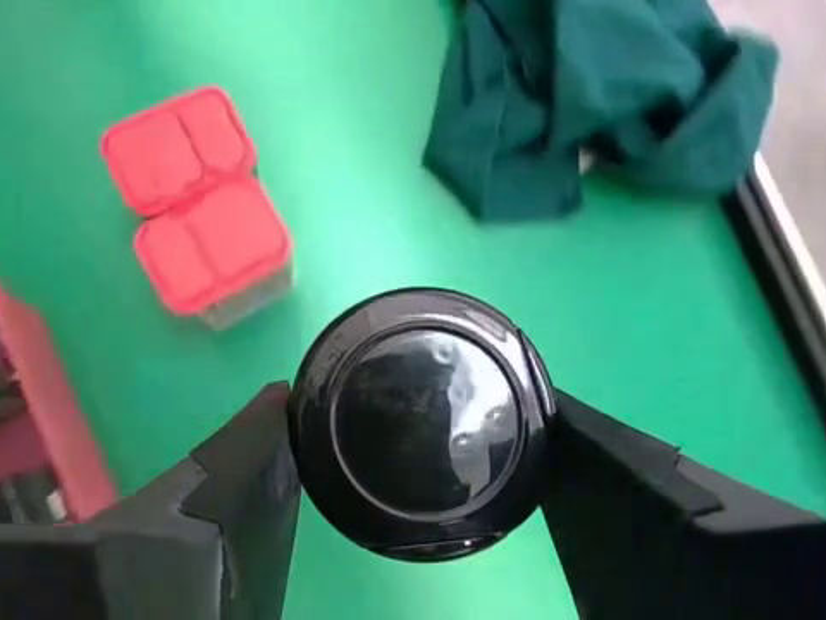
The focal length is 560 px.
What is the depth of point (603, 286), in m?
0.37
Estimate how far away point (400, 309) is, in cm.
9.5
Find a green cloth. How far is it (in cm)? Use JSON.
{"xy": [610, 78], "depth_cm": 31.4}
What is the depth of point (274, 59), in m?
0.37
